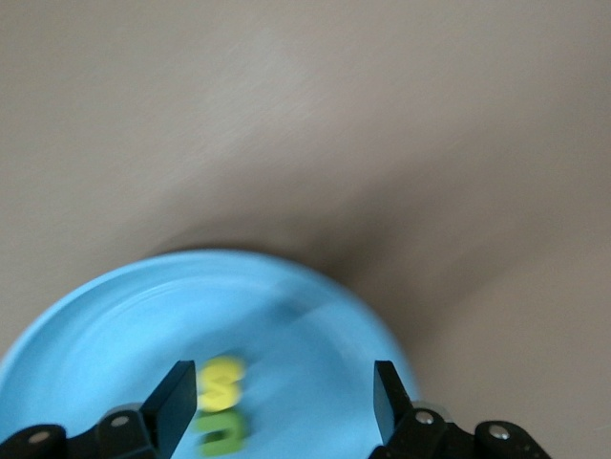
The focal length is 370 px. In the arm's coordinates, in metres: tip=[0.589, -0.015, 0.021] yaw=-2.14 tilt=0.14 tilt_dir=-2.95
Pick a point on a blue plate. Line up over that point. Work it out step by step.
Blue plate: pixel (315, 324)
Going straight down, the gripper lands at: (283, 348)
Error right in the image: about 0.017 m
Error up in the image: about 0.013 m
Image right, in the arm's axes = (cos(yaw), sin(yaw)) = (cos(-2.14), sin(-2.14)) = (-0.539, -0.842)
Image up, in the arm's axes = (-sin(yaw), cos(yaw)) = (0.842, -0.539)
Move = error right * image right + error up * image up = 0.017 * (-0.539, -0.842) + 0.013 * (0.842, -0.539) = (0.002, -0.021) m
Target = tip + move = (0.589, -0.015) + (0.002, -0.021) = (0.591, -0.036) m
Length of the move = sqrt(0.002^2 + (-0.021)^2) = 0.021 m
Lined up already (within 0.02 m)? 0.021 >= 0.02, so no
